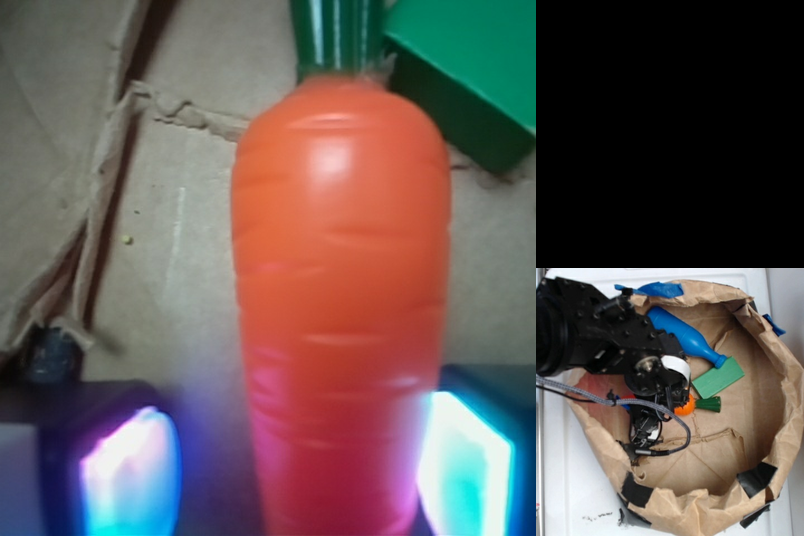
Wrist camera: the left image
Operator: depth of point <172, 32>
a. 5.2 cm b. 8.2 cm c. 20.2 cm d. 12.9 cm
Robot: b.
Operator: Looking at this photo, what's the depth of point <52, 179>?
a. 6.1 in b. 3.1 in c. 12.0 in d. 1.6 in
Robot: b.
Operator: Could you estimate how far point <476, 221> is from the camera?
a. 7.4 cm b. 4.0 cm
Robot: a.
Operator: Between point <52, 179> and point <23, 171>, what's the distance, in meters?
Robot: 0.007 m
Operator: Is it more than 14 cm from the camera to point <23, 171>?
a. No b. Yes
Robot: a.
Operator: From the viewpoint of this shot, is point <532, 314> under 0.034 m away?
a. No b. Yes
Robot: a.
